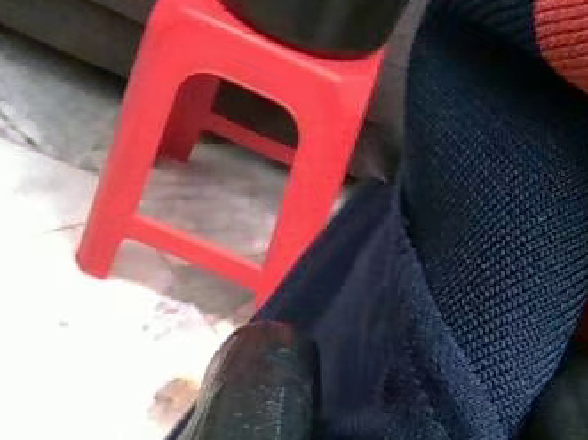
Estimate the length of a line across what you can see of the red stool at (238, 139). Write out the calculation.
True size ≈ 28.3 cm
Endpoints: (124, 102), (343, 174)
Apparent size = sqrt((343 - 124)^2 + (174 - 102)^2) = 231 px
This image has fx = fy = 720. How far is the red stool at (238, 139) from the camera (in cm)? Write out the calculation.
Depth = focal length * true size / apparent size = 720 * 28.3 / 231 = 88.2 cm
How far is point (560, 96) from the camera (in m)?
0.074
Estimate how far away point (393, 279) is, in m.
0.084
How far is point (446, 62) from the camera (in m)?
0.079
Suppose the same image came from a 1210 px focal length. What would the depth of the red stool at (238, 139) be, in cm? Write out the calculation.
Depth = focal length * true size / apparent size = 1210 * 28.3 / 231 = 148.2 cm
